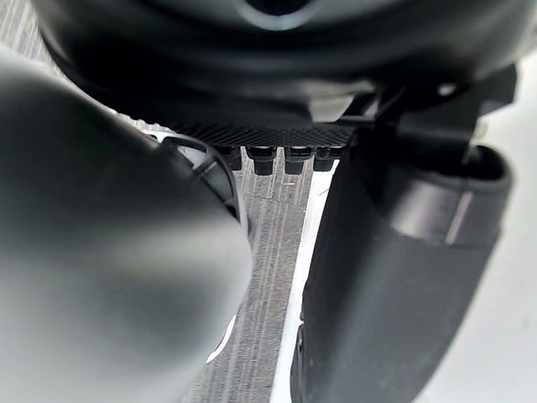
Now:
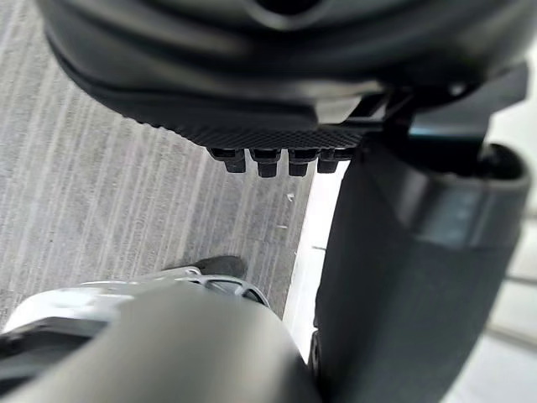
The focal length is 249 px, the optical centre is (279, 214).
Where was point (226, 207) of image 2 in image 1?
hidden
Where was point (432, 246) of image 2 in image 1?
on the gripper
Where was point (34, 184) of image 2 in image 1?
hidden
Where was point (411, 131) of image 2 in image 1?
moved
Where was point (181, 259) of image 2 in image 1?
hidden
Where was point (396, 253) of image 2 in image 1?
on the gripper
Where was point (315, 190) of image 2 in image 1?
hidden
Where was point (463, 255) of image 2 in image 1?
on the gripper
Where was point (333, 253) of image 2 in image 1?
on the gripper
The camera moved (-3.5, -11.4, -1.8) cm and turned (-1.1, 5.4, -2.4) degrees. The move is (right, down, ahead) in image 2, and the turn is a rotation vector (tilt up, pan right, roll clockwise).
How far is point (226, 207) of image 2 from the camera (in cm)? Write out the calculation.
Same point in image 1: hidden, so can't triangulate
Depth by eye ~ 59.2 cm
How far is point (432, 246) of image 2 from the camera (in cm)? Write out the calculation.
Same point in image 1: it moves with the camera, so can't triangulate
Depth by eye ~ 3.8 cm
